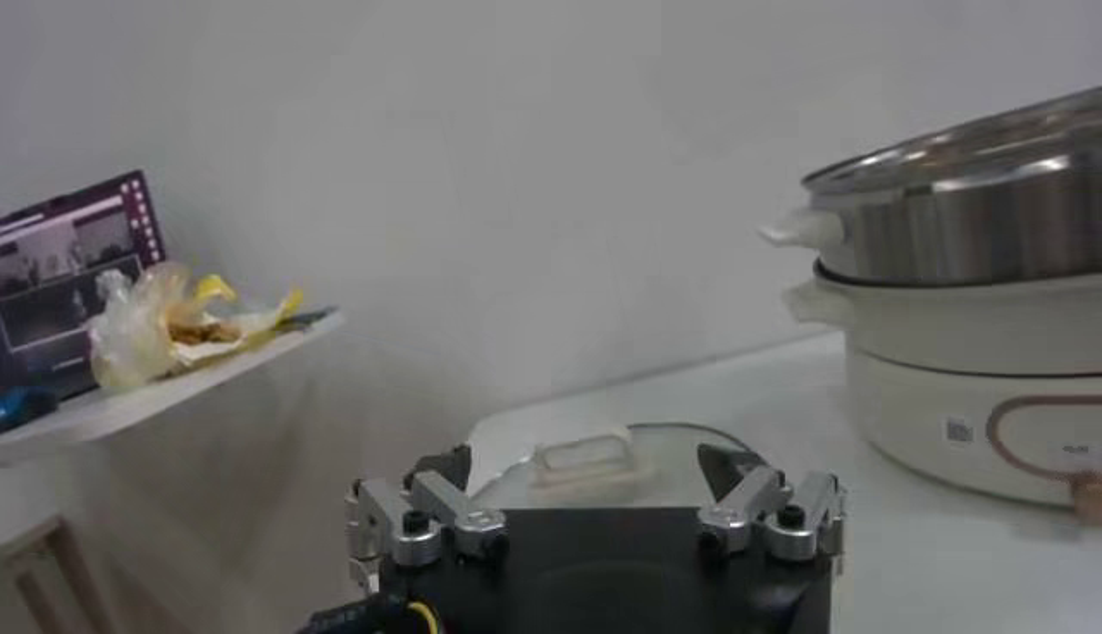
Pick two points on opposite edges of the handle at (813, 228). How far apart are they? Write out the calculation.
Real size ≈ 5.5 cm
Edge pixels: (769, 225), (844, 231)
Size in pixels = √((844 - 769)² + (231 - 225)²) = 75 px
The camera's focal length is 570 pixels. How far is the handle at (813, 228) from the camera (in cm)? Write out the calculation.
Distance from the camera = focal length · real size / size in pixels = 570 · 5.5 / 75 = 41.8 cm
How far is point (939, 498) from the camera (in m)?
0.383
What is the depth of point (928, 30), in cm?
63.2
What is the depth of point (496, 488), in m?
0.592
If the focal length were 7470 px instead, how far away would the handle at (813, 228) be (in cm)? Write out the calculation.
Distance from the camera = focal length · real size / size in pixels = 7470 · 5.5 / 75 = 547.8 cm
